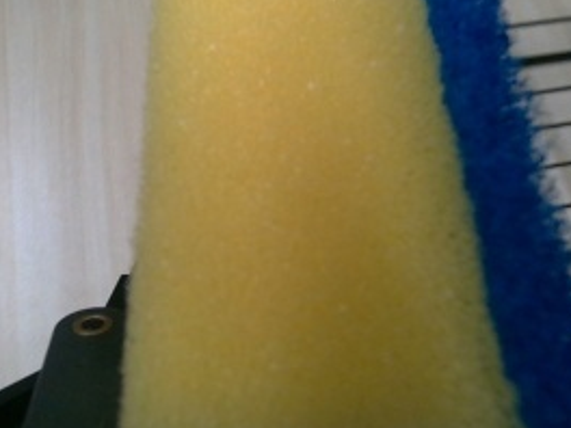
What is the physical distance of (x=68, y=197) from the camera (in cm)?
20.6

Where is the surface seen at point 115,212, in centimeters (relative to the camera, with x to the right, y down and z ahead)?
(-7.7, 0.0, 20.7)

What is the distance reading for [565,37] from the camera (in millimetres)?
280

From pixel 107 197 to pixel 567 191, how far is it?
22.2cm

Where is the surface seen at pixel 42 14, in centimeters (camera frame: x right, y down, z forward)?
(-13.0, -10.8, 23.7)

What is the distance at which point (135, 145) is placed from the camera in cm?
21.9

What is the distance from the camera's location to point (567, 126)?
10.21 inches

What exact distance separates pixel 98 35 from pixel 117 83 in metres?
0.032

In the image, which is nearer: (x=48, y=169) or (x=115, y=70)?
(x=48, y=169)

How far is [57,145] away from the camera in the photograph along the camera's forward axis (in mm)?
213

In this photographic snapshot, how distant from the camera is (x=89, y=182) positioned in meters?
0.210

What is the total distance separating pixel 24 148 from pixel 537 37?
279mm

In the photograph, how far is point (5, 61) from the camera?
0.224 meters

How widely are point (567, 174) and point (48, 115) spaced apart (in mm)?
257

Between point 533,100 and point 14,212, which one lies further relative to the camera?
point 533,100

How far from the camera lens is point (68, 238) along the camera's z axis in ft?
0.654

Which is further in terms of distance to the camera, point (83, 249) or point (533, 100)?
point (533, 100)
